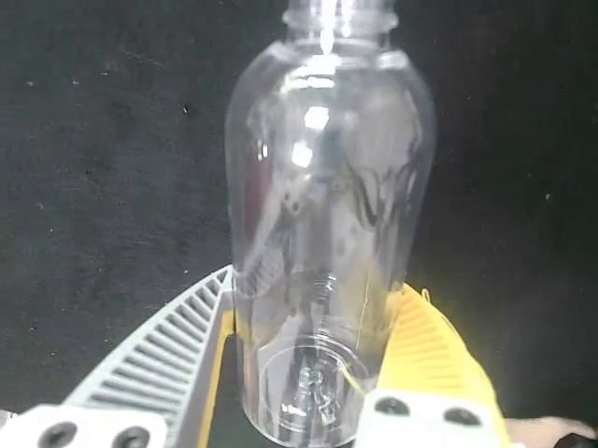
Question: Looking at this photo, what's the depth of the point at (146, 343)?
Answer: The camera is 97mm from the point at (146, 343).

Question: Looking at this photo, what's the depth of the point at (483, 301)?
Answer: The camera is 184mm from the point at (483, 301).

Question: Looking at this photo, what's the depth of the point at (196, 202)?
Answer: The camera is 187mm from the point at (196, 202).

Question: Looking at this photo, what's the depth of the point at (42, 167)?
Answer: The camera is 192mm from the point at (42, 167).

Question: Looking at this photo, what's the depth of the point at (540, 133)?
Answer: The camera is 161mm from the point at (540, 133).

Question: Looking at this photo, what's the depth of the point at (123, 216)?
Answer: The camera is 194mm from the point at (123, 216).

